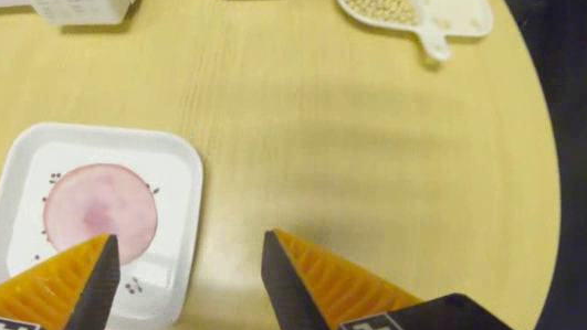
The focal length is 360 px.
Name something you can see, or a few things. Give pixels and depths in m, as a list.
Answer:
- wooden table (349, 138): 0.249 m
- white plate (173, 160): 0.226 m

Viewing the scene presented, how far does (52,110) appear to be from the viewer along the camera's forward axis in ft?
0.756

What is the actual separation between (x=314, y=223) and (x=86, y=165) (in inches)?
6.34

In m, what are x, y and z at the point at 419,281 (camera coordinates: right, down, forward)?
(0.093, 0.093, 0.224)

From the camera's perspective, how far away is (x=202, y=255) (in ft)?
0.704

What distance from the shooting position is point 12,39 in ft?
0.801

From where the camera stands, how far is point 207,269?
0.212 metres

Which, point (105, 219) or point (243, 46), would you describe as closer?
point (105, 219)

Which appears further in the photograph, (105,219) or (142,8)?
(142,8)

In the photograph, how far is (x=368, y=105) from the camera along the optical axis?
258 mm

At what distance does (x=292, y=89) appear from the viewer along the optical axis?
0.256 metres

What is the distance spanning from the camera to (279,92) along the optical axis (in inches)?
10.03

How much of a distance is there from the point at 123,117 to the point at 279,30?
14.8 centimetres

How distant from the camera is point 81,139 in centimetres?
21.7

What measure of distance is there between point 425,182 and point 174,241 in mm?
176

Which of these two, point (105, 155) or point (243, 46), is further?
point (243, 46)

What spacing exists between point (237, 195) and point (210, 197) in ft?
0.057

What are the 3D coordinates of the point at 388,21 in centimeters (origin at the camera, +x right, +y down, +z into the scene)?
(8.7, -12.6, 26.7)
